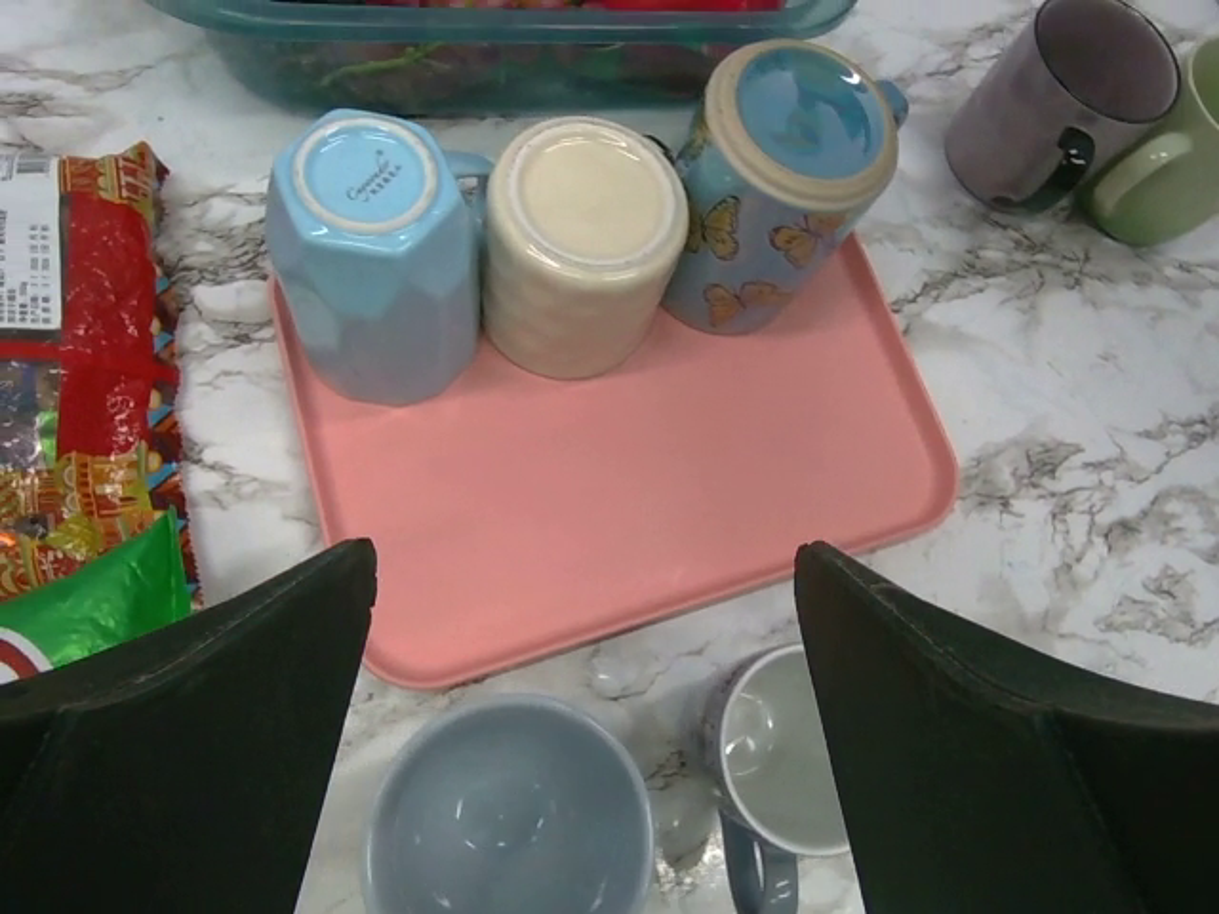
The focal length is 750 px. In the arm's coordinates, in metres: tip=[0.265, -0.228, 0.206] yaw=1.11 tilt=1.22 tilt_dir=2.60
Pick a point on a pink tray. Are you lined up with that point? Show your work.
Pink tray: at (543, 518)
Where the gripper would land if it went straight down: (510, 652)
Gap right in the picture ≈ 0.013 m
Gap up in the picture ≈ 0.060 m
Picture right, in the arm's axes = (cos(yaw), sin(yaw)) = (cos(1.11), sin(1.11)) = (0.445, 0.896)
Picture up, in the arm's axes = (-sin(yaw), cos(yaw)) = (-0.896, 0.445)
Move = gap right × picture right + gap up × picture up = 0.013 × (0.445, 0.896) + 0.060 × (-0.896, 0.445) = (-0.048, 0.038) m
Goal = tip + move = (0.265, -0.228) + (-0.048, 0.038) = (0.217, -0.190) m
Length of the move = √((-0.048)² + 0.038²) = 0.061 m
Lined up (within 0.02 m)? 0.061 ≥ 0.02, so no
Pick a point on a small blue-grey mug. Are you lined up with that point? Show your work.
Small blue-grey mug: at (789, 153)
Where the gripper would land if it went straight down: (510, 652)
Gap right in the picture ≈ 0.091 m
Gap up in the picture ≈ 0.178 m
Picture right, in the arm's axes = (cos(yaw), sin(yaw)) = (cos(1.11), sin(1.11)) = (0.445, 0.896)
Picture up, in the arm's axes = (-sin(yaw), cos(yaw)) = (-0.896, 0.445)
Move = gap right × picture right + gap up × picture up = 0.091 × (0.445, 0.896) + 0.178 × (-0.896, 0.445) = (-0.119, 0.161) m
Goal = tip + move = (0.265, -0.228) + (-0.119, 0.161) = (0.146, -0.067) m
Length of the move = √((-0.119)² + 0.161²) = 0.200 m
Lined up (within 0.02 m)? 0.200 ≥ 0.02, so no
